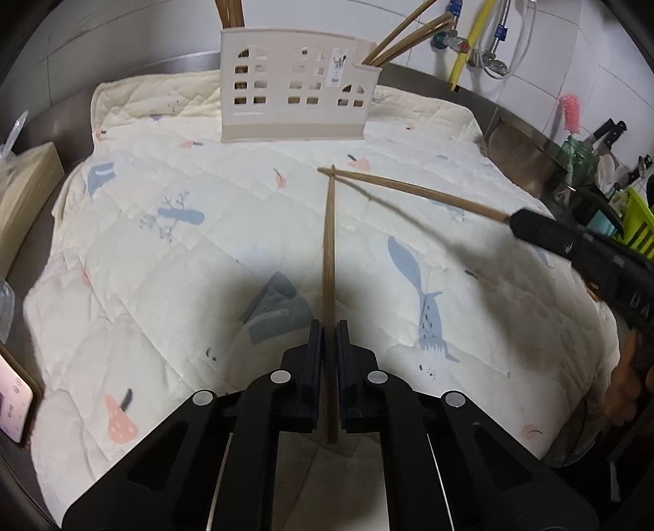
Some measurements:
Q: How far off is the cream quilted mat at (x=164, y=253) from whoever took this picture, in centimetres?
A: 14.9 cm.
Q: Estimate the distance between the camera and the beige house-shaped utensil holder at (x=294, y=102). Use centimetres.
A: 24.6 cm.
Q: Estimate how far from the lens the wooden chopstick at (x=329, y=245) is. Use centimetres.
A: 17.5 cm.
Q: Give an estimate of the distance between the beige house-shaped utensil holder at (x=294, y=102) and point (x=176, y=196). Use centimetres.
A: 16.9 cm.
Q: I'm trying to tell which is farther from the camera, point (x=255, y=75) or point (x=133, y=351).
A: Point (x=255, y=75).
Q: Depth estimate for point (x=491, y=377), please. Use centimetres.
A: 12.7 cm.
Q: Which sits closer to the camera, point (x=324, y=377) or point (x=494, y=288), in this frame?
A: Point (x=324, y=377).
